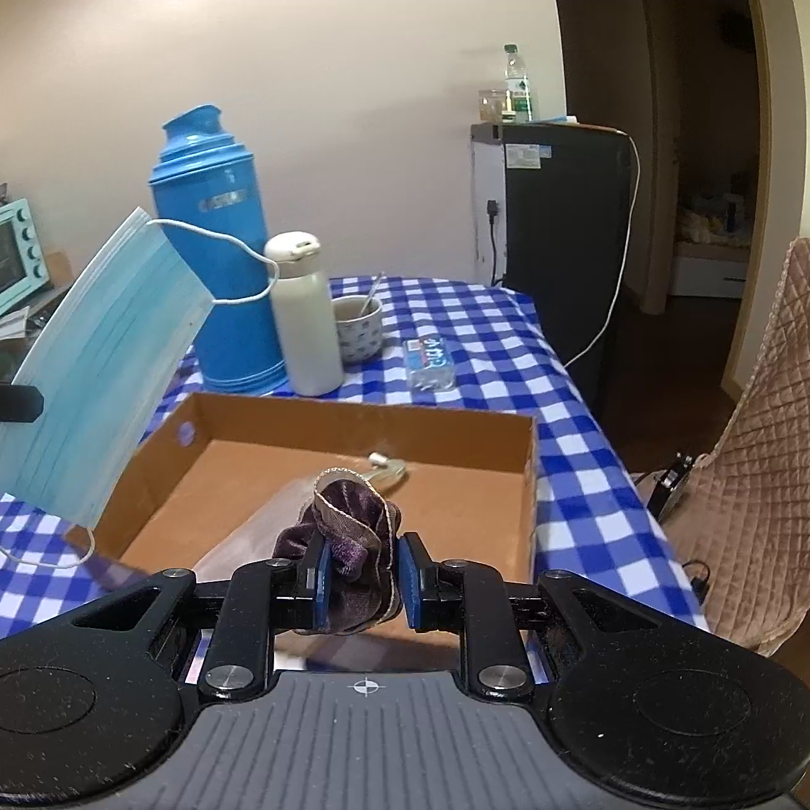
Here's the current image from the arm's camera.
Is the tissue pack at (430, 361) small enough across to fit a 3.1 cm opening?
no
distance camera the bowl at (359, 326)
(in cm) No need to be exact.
Its depth is about 56 cm.
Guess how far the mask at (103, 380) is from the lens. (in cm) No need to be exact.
24 cm or so.
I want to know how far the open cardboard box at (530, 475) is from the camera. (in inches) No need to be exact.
13 in, roughly.
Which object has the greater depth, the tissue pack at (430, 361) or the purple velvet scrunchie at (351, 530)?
Probably the tissue pack.
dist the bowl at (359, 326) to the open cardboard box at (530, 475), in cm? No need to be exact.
Straight line: 31 cm.
